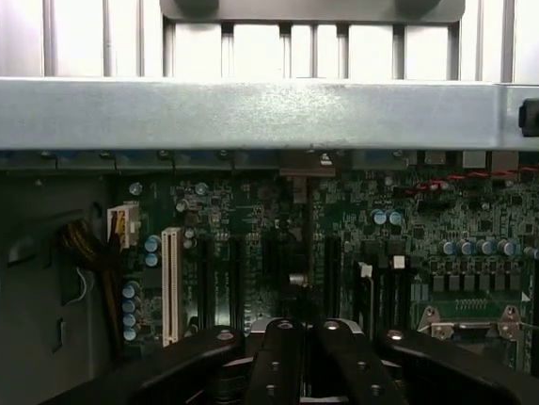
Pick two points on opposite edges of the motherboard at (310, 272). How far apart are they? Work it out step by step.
True size ≈ 27.4 cm
Edge pixels: (125, 281), (537, 263)
Size in the image = sqrt((537 - 125)^2 + (281 - 263)^2) = 412 px
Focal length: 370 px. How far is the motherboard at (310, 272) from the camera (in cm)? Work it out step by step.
Depth = focal length * true size / size in the image = 370 * 27.4 / 412 = 24.6 cm
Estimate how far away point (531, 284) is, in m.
0.249
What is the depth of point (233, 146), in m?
0.088
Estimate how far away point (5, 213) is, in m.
0.141
